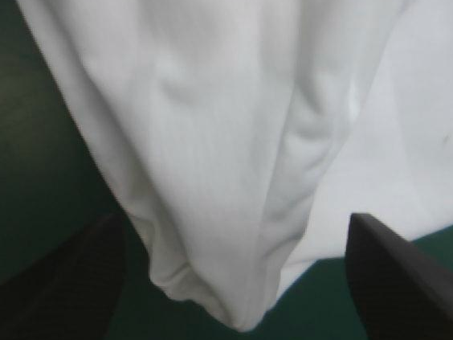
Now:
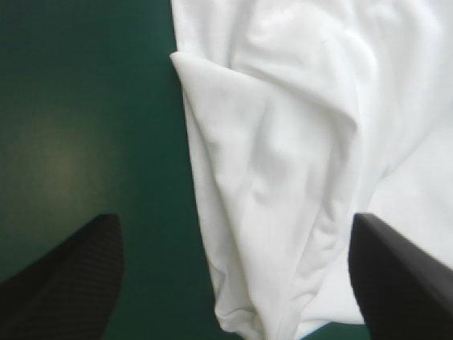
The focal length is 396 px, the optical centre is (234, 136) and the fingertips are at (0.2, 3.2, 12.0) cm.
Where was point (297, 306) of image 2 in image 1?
[274, 264]
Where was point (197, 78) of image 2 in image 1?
out of view
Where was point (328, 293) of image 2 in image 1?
[317, 222]
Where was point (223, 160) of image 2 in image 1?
[85, 23]
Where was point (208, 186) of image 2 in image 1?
[81, 84]
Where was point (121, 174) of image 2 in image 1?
out of view
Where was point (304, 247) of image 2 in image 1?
[273, 170]
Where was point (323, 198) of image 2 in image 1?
[297, 73]
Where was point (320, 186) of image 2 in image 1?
[290, 50]
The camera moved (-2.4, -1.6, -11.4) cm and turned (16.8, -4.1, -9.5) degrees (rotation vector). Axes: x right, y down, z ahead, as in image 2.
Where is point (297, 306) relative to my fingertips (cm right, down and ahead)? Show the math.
In image 1: (274, 264)
Lens distortion: small
Without the rotation = (274, 264) rotated by (-16.8, 4.1, 9.5) degrees = (276, 420)
Shift in y = 420 - 306 = 114 px
Pixels from centre = 420 - 136 = 284 px
Depth = (focal length · move down - pixels from centre · move ahead) / shift = (396 · (-1.6) - 284 · (-11.4)) / 114 = (-633.6 - (-3237.6)) / 114 = 2604 / 114 = 22.8 cm
Right of the camera = (x - centre x) · depth / focal length = (297 - 234) · 22.8 / 396 = 3.6 cm
Down from the camera = (y - centre y) · depth / focal length = (306 - 136) · 22.8 / 396 = 9.8 cm
Offset = (right, down, depth) - fingertips = (3.6, 9.8, 22.8) - (0.2, 3.2, 12.0) = (3.4, 6.6, 10.8) cm
Between the fingers? no
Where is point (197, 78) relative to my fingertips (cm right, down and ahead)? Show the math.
In image 1: out of view, so can't triangulate
Depth by eye ≈ 24.1 cm
Right of the camera = (x - centre x) · depth / focal length = (197 - 234) · 24.1 / 396 = -2.3 cm
Down from the camera = (y - centre y) · depth / focal length = (78 - 136) · 24.1 / 396 = -3.5 cm
Offset = (right, down, depth) - fingertips = (-2.3, -3.5, 24.1) - (0.2, 3.2, 12.0) = (-2.5, -6.7, 12.1) cm
Between the fingers? no
